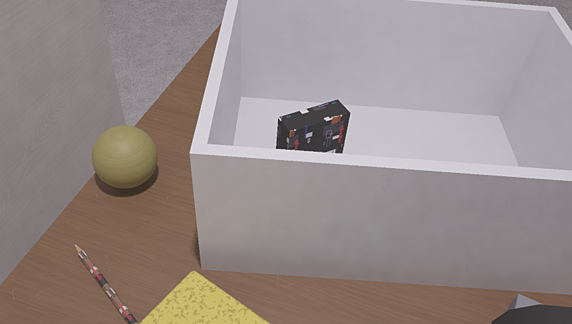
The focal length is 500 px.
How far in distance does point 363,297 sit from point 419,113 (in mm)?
316

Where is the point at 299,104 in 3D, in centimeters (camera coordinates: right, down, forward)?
(2.0, -8.2, 71.8)

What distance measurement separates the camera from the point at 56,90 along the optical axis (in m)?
0.98

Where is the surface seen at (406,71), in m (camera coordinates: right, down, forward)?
(0.164, -0.122, 0.681)

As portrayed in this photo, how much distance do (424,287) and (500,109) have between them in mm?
329

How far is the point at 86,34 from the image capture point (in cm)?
102.2

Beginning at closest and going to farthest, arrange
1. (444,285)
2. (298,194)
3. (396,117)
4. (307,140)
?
(298,194) < (444,285) < (307,140) < (396,117)

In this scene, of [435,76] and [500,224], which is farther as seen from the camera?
[435,76]

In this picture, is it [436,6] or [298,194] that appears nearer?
[298,194]

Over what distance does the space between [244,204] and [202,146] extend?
69 millimetres

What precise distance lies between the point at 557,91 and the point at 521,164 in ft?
0.37

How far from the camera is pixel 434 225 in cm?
45.4

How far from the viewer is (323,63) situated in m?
0.68

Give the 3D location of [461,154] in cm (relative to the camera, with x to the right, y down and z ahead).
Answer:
(23.3, -1.0, 66.7)

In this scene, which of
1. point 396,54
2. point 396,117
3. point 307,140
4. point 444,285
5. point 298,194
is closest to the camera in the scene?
point 298,194

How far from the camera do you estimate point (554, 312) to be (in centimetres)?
31.3

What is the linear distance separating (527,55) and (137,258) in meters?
0.55

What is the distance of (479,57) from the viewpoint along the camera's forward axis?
2.165 ft

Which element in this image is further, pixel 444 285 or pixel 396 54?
pixel 396 54

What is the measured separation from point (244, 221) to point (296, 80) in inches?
11.62

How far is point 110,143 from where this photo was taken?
21.45 inches

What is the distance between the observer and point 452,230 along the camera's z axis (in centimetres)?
45.9

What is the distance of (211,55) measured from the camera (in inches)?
31.31
